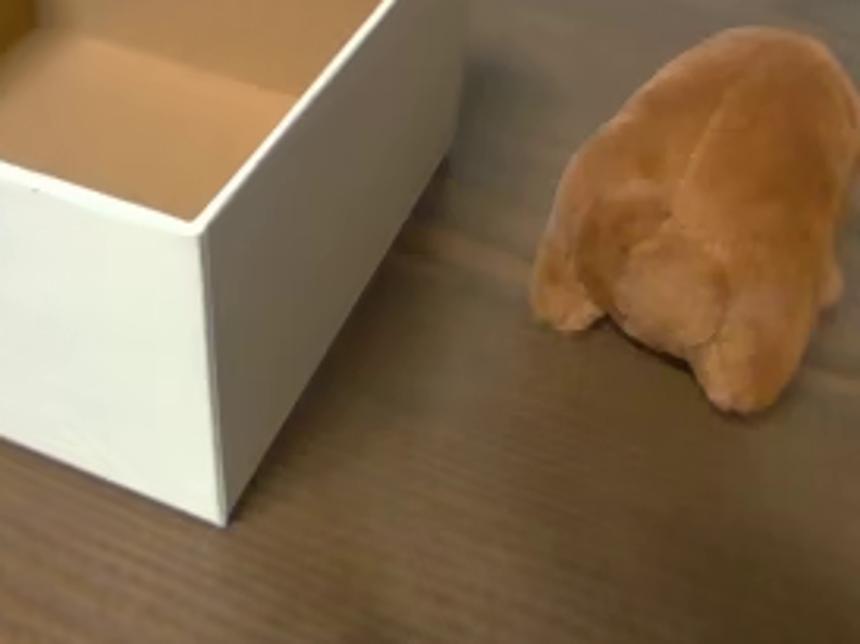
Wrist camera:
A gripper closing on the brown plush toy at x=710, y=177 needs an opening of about 75 millimetres.
